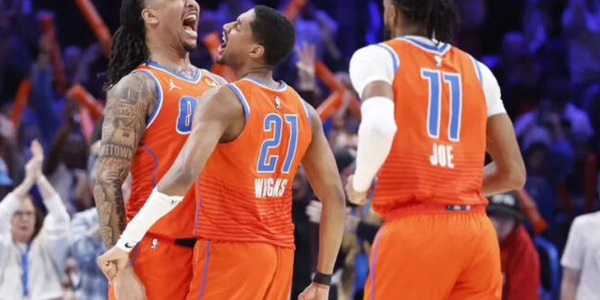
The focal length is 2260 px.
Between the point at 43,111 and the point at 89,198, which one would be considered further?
the point at 43,111

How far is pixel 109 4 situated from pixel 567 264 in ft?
30.1

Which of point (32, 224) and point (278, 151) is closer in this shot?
point (278, 151)

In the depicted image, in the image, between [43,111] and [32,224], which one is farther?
[43,111]

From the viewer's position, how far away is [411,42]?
9.17m

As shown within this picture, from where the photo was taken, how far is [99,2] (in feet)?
81.5

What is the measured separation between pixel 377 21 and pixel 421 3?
49.4ft

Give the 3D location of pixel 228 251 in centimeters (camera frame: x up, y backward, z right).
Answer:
(-39, -865, -27)

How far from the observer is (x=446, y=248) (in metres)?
8.84

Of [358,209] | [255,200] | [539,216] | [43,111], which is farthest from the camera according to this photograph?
[43,111]

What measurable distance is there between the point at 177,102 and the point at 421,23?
106 cm

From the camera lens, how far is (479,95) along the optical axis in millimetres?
9233

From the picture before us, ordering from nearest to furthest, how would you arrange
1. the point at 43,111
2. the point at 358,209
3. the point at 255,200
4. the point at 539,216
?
1. the point at 255,200
2. the point at 358,209
3. the point at 539,216
4. the point at 43,111

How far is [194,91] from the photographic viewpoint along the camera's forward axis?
934 cm

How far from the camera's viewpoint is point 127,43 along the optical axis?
979 cm

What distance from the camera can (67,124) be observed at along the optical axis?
64.5ft

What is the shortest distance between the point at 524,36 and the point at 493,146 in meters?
15.3

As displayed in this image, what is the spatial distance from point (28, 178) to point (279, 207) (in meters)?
6.72

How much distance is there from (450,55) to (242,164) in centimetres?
113

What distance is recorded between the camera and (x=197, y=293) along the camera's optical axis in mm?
8639

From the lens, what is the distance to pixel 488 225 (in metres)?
9.11

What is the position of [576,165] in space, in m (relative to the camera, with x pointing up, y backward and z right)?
(-0.15, -21.49, 2.62)

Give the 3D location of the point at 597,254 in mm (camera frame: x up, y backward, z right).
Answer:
(-752, -16239, 2136)
